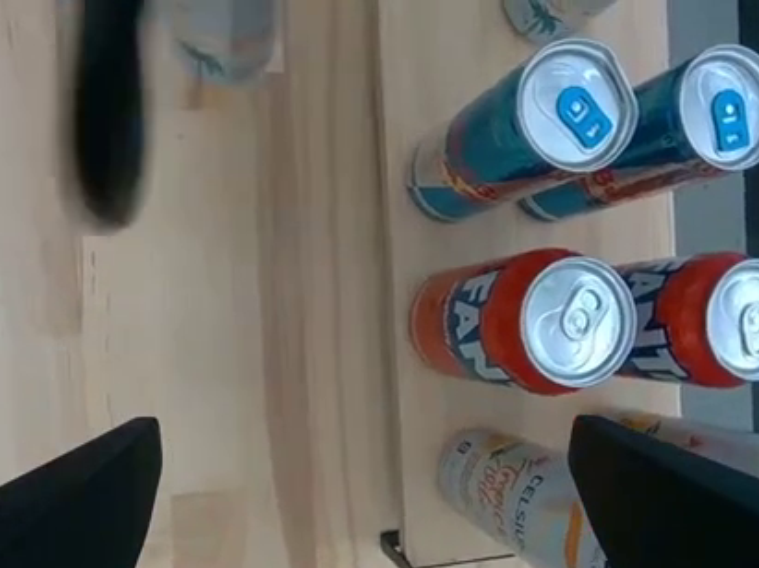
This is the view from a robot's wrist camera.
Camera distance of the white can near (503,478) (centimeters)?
Around 29.7 cm
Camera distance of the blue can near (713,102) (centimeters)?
Around 24.8 cm
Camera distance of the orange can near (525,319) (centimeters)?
Around 24.6 cm
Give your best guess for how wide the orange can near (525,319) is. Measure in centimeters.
Around 5.8 cm
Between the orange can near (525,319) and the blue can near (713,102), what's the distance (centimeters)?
Around 12.1 cm
